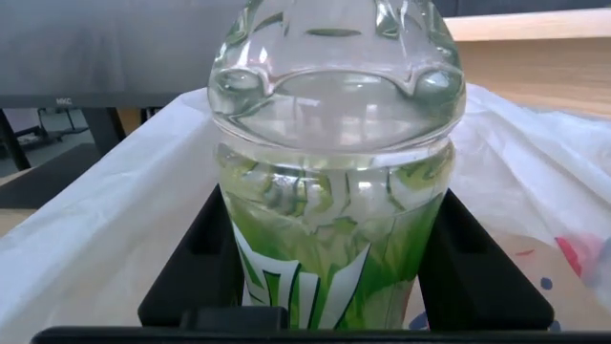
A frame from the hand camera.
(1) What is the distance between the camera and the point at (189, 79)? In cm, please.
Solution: 36.4
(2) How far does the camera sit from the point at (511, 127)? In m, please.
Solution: 0.182
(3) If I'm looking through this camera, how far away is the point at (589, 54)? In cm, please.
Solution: 31.8
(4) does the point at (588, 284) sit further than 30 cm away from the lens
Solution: no
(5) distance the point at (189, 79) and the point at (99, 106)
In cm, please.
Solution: 13.3
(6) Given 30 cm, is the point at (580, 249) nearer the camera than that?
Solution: yes
